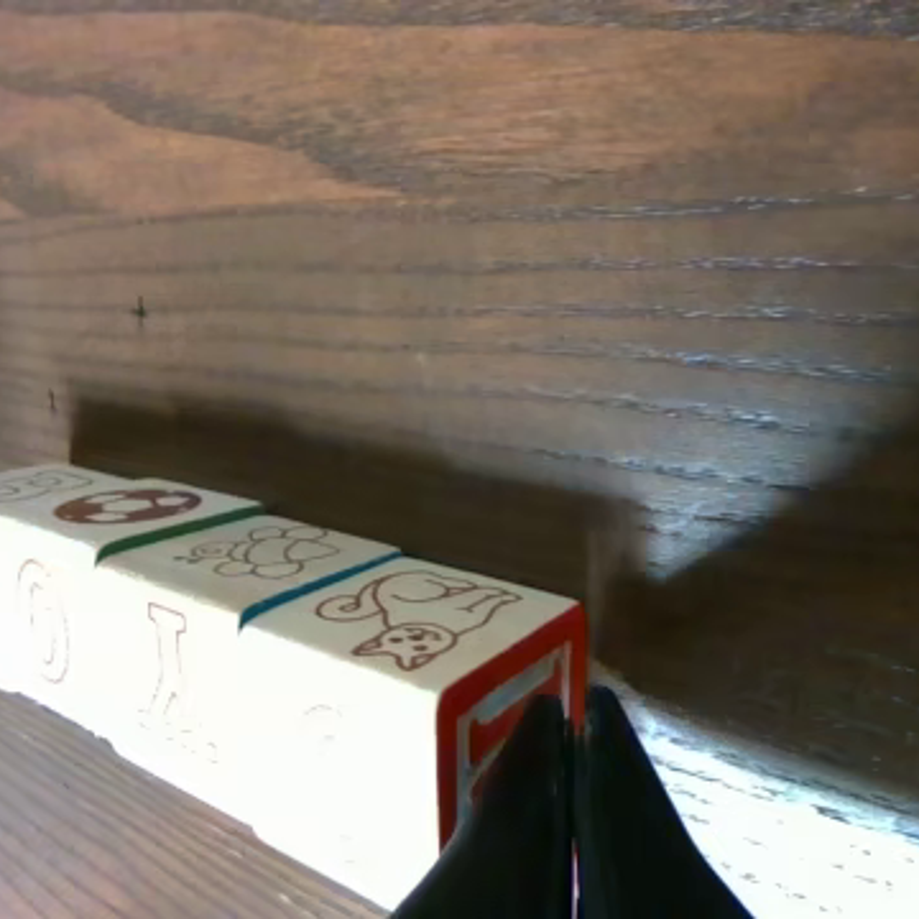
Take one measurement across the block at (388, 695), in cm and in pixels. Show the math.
True size ~ 4.2 cm
Edges: (256, 830), (499, 583)
Size in pixels = sqrt((499 - 256)**2 + (830 - 583)**2) = 346 px
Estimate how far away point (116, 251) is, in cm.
14.4
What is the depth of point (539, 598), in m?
0.10
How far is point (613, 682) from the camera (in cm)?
10.5
